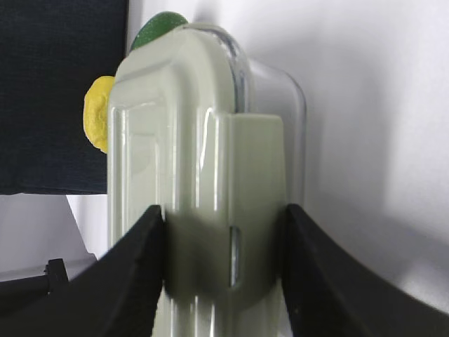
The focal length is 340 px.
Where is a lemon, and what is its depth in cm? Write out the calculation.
Pixel: (95, 98)
Endpoints: (93, 145), (100, 77)
Apparent size = √((100 - 93)² + (145 - 77)²) = 68 px
True size ≈ 5.9 cm
Distance = focal length × true size / apparent size = 340 × 5.9 / 68 = 29.5 cm
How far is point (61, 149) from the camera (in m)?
0.337
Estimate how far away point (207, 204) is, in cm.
9.8
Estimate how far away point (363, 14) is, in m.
0.122
